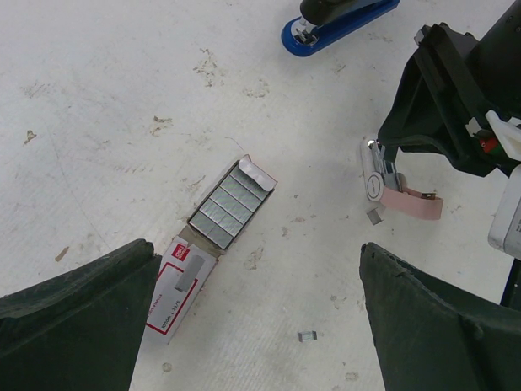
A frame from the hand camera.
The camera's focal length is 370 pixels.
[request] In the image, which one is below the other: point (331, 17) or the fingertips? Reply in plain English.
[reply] In the image, the fingertips are below point (331, 17).
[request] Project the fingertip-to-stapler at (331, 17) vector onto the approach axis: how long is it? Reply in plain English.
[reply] Approx. 24.5 cm.
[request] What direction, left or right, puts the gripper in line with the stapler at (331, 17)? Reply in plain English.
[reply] Right, as far as I can tell.
